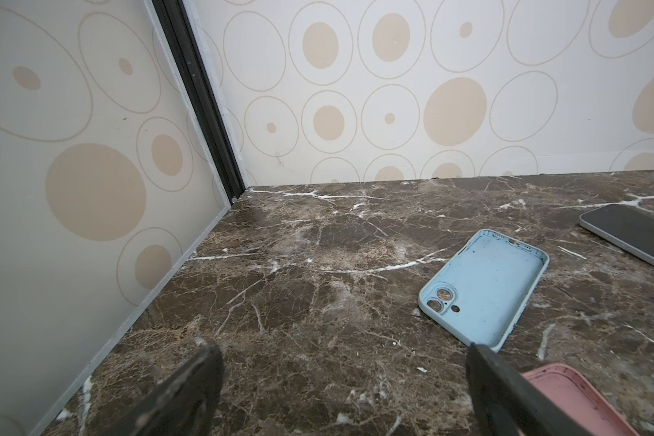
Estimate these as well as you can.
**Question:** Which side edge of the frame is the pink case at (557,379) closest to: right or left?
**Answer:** right

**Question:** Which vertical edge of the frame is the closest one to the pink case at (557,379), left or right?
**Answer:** right

